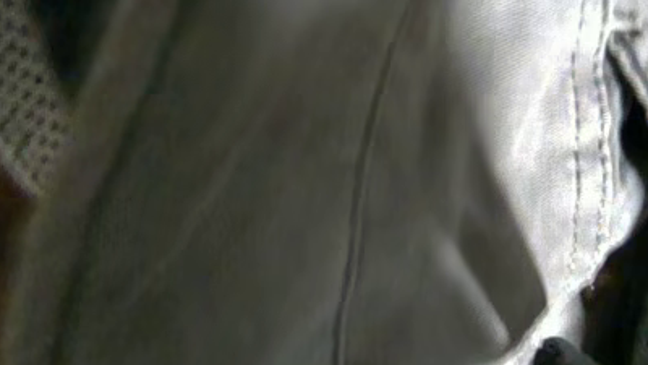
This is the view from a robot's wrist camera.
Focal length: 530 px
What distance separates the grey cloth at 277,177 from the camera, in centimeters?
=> Relative to the camera, the grey cloth at 277,177 sits at a depth of 10 cm.
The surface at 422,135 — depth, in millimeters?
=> From the lens, the surface at 422,135 is about 113 mm away.
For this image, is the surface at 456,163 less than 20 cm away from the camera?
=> yep
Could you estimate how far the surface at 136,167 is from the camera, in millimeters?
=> Measured from the camera, the surface at 136,167 is 82 mm away.
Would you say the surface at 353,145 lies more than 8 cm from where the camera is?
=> yep
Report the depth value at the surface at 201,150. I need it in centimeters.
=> The range from the camera to the surface at 201,150 is 9 cm.
